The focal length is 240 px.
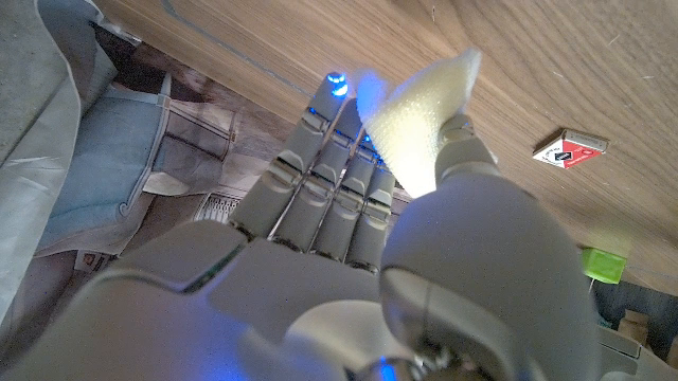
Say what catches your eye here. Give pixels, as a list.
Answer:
- sponge (417, 121)

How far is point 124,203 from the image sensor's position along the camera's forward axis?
0.58 metres

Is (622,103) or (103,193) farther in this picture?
(103,193)

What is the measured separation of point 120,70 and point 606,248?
1.14m

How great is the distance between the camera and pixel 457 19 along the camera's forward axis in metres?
0.17

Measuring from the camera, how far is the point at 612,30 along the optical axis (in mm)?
139

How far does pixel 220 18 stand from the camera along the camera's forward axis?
315 millimetres

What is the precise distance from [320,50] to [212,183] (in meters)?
0.45

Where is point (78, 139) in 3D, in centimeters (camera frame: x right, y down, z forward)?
(-55.4, -11.5, 49.3)

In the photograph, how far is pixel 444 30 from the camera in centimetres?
18.6

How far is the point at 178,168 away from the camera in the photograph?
60.7 cm

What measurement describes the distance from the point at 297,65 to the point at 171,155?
1.517 feet

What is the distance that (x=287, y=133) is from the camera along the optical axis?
0.65 meters

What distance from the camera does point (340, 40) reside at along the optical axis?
0.828ft

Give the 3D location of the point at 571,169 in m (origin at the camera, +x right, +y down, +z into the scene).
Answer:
(0.280, -0.033, 0.288)

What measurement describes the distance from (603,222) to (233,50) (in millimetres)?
666

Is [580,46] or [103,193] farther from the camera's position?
[103,193]

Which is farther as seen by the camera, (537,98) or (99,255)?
(99,255)
